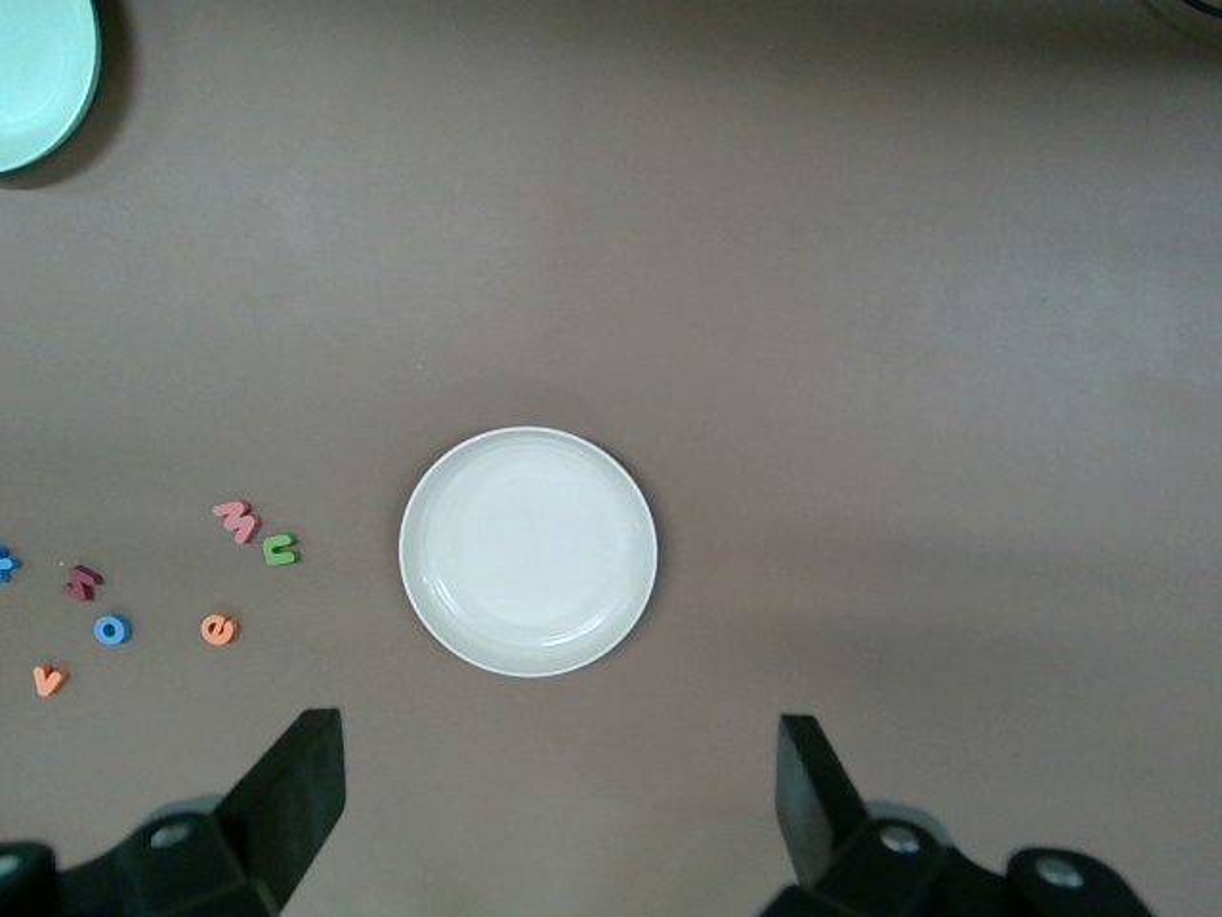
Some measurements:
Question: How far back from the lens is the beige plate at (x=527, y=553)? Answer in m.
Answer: 0.589 meters.

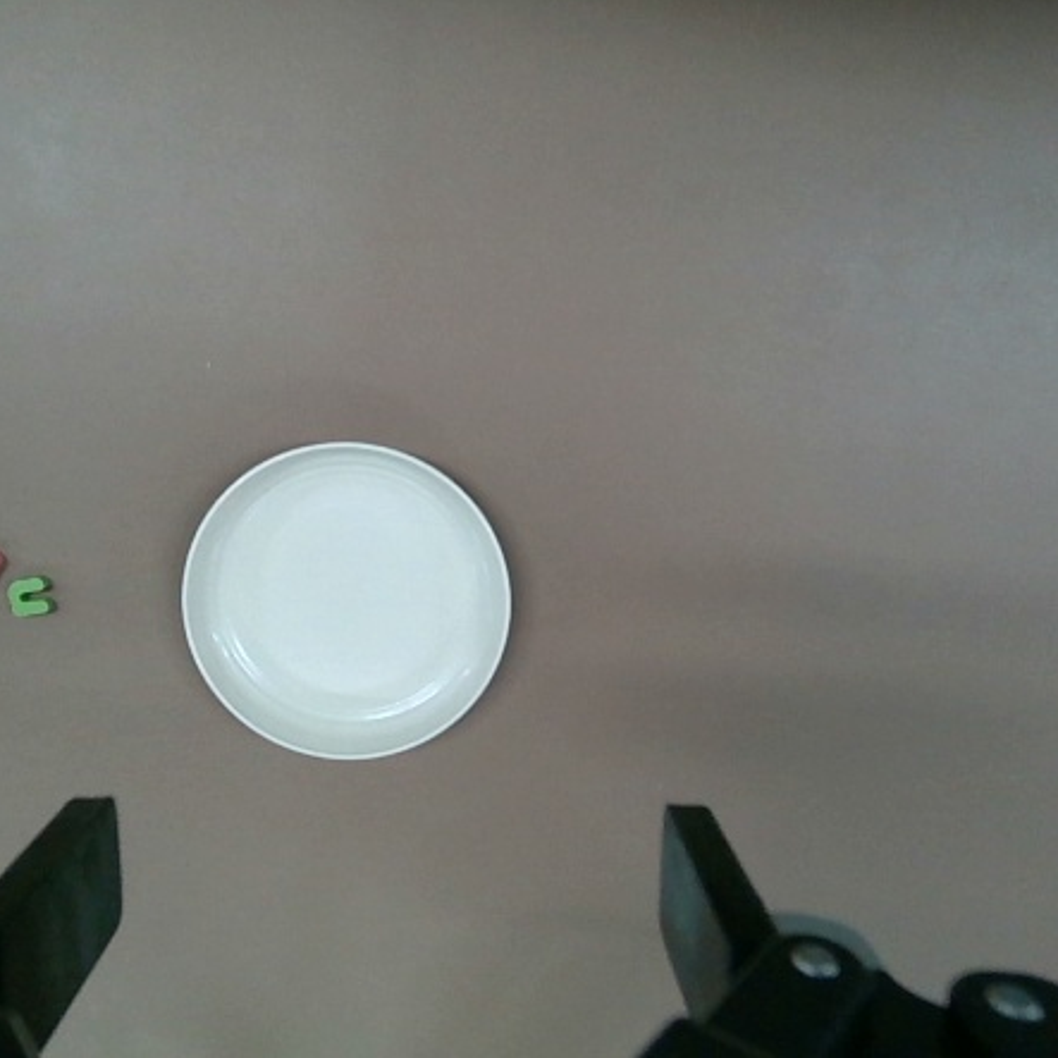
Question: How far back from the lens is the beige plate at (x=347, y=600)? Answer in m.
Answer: 0.579 meters.

